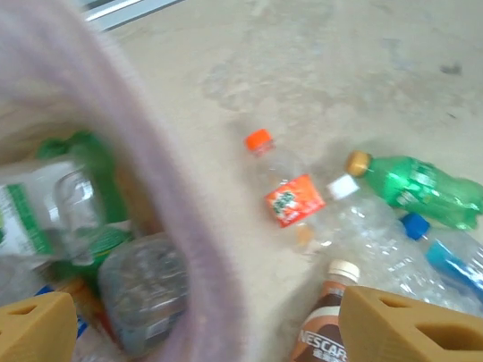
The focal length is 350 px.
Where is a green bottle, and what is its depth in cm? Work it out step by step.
Pixel: (410, 183)
Opposite edges: (409, 211), (426, 164)
Apparent size = √((426 − 409)² + (211 − 164)²) = 50 px
Actual size ≈ 5.8 cm
Depth = focal length × actual size ÷ apparent size = 350 × 5.8 ÷ 50 = 40.6 cm
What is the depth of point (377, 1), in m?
0.521
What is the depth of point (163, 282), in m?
0.238
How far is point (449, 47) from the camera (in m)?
0.506
